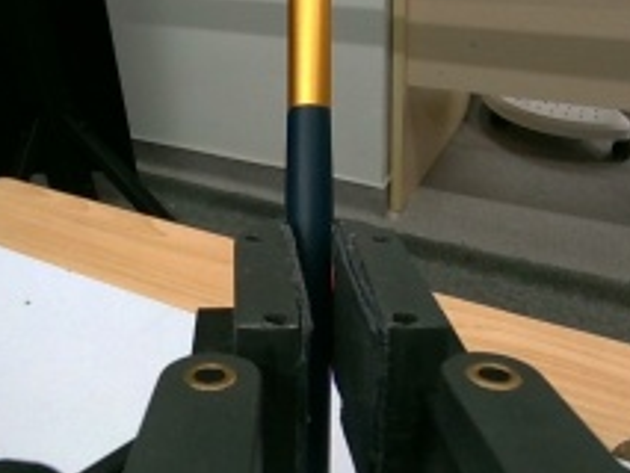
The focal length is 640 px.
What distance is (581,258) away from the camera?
1.39 m

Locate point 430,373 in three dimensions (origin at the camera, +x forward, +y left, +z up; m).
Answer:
(0.080, -0.014, -0.017)

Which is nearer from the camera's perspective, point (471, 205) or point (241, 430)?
point (241, 430)

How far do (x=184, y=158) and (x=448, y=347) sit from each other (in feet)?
5.64

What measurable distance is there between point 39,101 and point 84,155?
0.17m

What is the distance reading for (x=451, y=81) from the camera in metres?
1.34

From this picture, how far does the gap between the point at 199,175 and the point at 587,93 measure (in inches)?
38.31

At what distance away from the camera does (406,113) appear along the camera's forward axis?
140.2 cm

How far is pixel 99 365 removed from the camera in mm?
335

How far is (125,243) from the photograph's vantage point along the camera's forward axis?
46.0cm

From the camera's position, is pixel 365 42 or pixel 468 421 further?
pixel 365 42

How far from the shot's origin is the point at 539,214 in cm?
153.1

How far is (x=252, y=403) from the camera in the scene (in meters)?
0.07

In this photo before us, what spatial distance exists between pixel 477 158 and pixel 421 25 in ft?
1.81

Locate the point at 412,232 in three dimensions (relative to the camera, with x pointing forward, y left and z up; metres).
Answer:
(1.495, -0.219, 0.010)

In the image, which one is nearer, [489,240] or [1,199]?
[1,199]

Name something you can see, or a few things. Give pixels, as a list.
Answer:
- brush [312, 16]

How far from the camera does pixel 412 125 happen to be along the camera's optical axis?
147.0cm
